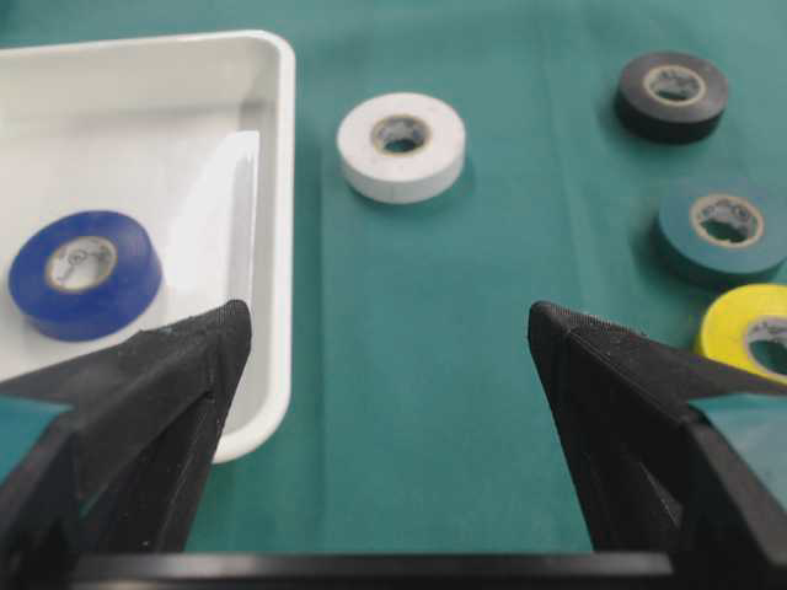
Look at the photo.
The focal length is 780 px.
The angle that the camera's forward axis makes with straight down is 36°.
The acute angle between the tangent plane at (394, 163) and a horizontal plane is 1°.
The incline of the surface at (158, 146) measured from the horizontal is 0°.
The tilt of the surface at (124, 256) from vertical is 87°.
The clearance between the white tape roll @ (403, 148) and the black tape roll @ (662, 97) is 10.0 centimetres.
